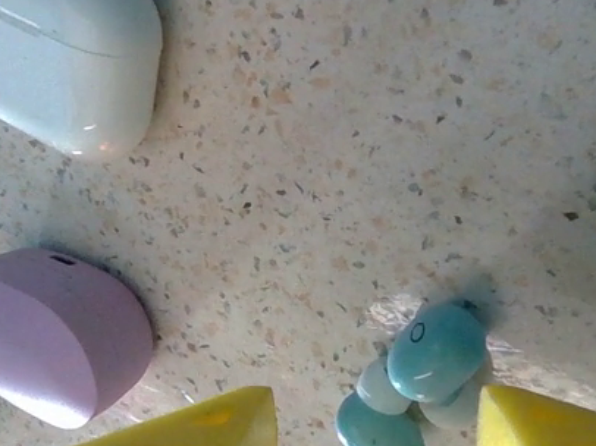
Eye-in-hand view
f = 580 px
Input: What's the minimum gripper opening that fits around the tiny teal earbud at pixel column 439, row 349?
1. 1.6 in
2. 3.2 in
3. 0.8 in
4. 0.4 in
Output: 3
